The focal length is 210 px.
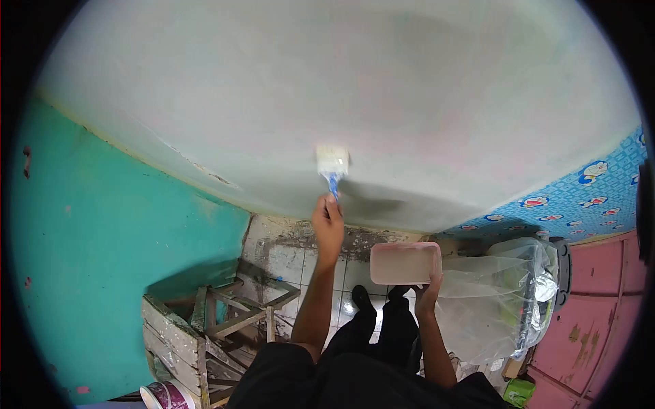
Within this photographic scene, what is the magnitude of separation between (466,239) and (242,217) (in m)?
1.60

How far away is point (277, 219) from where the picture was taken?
1569mm

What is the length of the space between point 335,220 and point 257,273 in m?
1.32

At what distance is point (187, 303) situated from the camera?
92.7cm

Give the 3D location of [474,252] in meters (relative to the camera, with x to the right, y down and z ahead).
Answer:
(0.944, 0.265, 1.150)

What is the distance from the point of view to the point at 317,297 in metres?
0.43

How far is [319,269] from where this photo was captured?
0.43 metres

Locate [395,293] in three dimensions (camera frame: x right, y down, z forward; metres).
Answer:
(0.416, 0.533, 1.270)

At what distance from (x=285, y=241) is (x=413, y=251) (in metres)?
1.14

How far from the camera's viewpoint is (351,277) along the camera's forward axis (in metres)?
1.40

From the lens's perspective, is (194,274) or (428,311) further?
(194,274)

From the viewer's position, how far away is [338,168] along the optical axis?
0.42 meters

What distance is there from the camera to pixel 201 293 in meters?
0.95

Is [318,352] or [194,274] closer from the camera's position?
[318,352]

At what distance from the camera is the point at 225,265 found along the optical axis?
54.49 inches

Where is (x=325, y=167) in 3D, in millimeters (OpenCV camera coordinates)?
(-15, -90, 422)

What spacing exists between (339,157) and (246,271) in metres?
1.45

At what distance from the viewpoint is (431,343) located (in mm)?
396

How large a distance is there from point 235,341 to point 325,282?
1.72 meters

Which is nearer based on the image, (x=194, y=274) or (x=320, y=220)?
(x=320, y=220)

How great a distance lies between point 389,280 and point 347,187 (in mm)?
318
